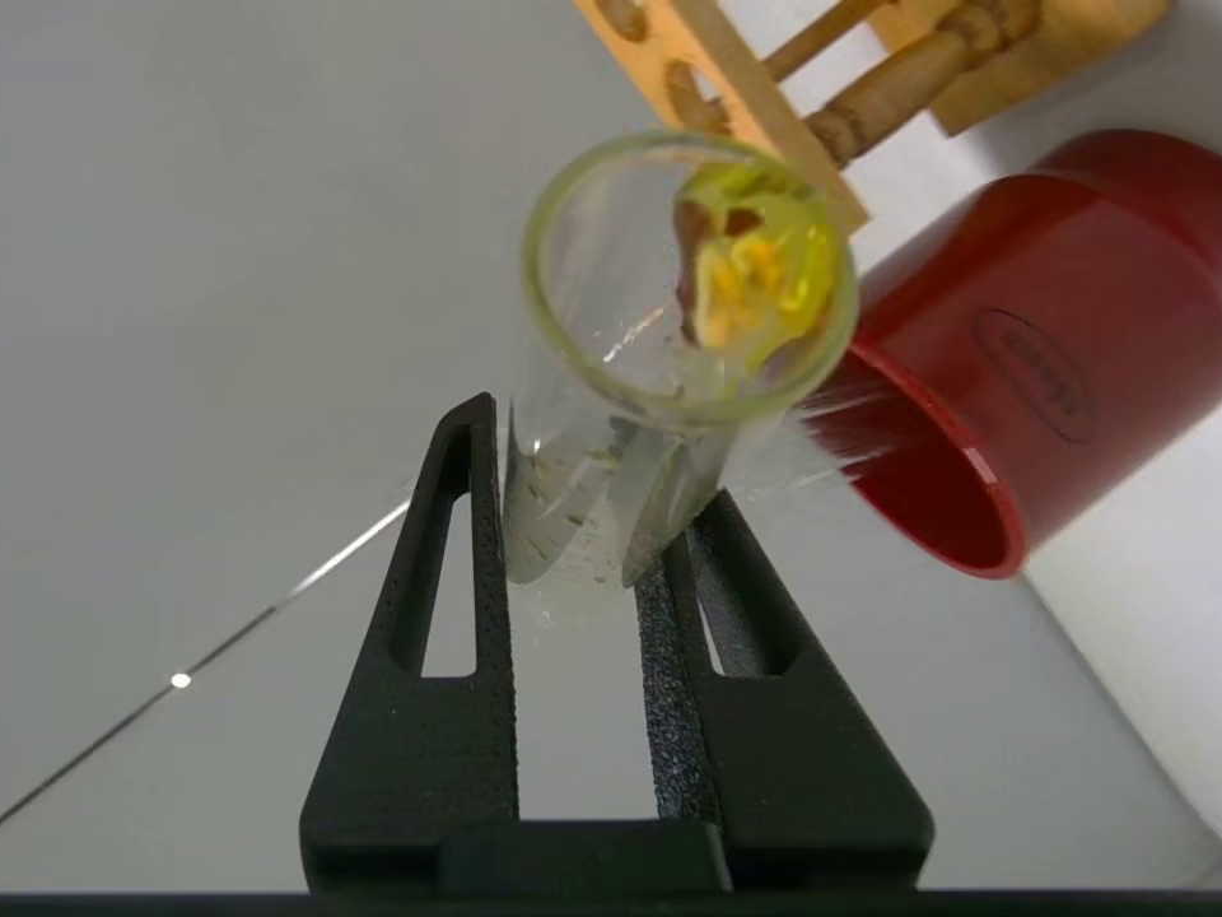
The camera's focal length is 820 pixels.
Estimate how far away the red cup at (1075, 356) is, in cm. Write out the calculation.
Real span ≈ 7.2 cm
Edge pixels: (955, 211), (1155, 453)
Span in the image = √((1155 − 955)² + (453 − 211)²) = 314 px
Distance from the camera = focal length × real span ÷ span in the image = 820 × 7.2 ÷ 314 = 18.8 cm
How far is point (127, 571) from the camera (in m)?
0.392
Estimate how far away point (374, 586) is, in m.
0.399
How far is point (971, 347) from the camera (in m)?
0.177
